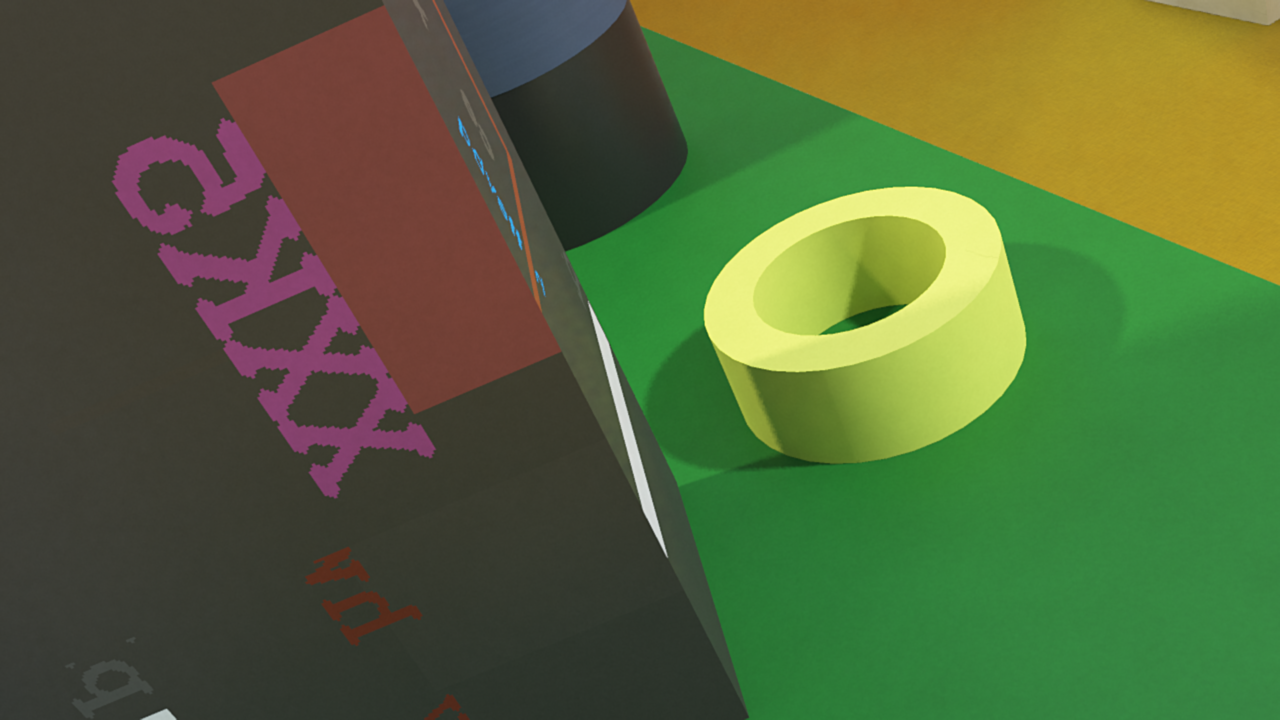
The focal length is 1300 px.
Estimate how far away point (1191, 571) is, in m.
0.164
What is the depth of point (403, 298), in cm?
13.1
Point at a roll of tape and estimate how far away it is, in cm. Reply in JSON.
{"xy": [882, 363], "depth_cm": 19.1}
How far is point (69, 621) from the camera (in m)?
0.145
